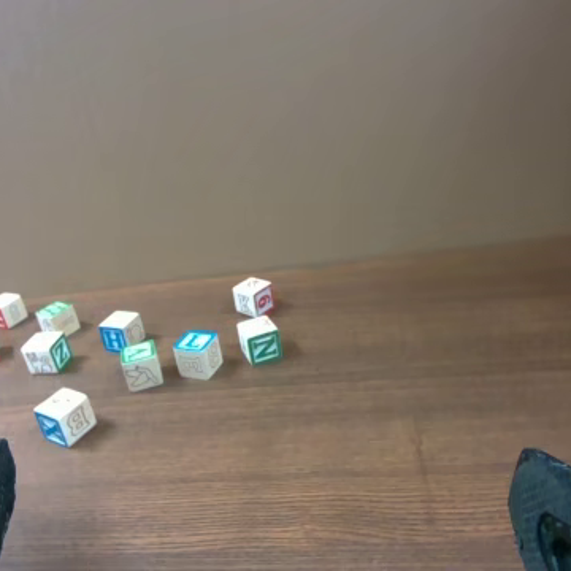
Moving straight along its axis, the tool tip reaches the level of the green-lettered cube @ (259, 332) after 32 centimetres.
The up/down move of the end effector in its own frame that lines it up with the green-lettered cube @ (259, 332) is 15 centimetres down.
